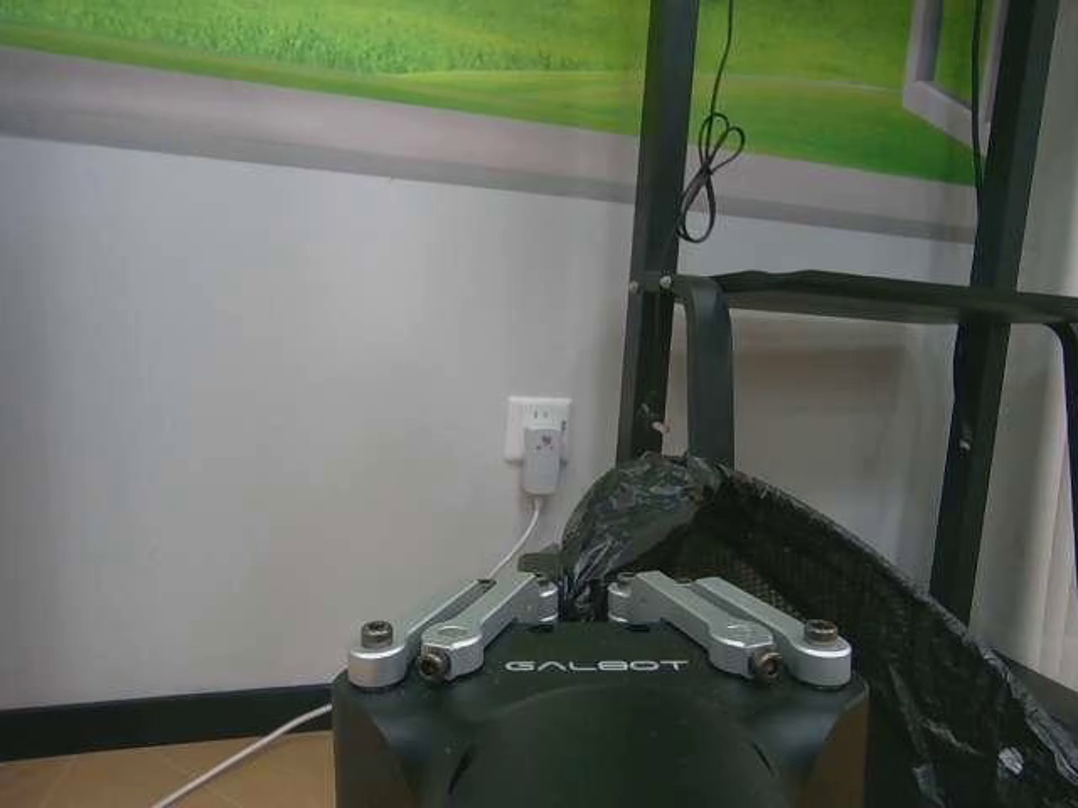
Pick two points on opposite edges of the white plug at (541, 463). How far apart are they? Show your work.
Real size ≈ 8.8 cm
Edges: (540, 496), (543, 427)
Apparent size = sqrt((543 - 540)^2 + (496 - 427)^2) = 69 px
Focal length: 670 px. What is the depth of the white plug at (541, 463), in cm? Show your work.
Distance = focal length * real size / apparent size = 670 * 8.8 / 69 = 85.4 cm
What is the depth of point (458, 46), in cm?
78.2
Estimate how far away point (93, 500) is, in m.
0.748
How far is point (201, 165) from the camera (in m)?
0.729
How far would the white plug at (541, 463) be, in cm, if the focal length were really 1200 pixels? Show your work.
Distance = focal length * real size / apparent size = 1200 * 8.8 / 69 = 153.0 cm
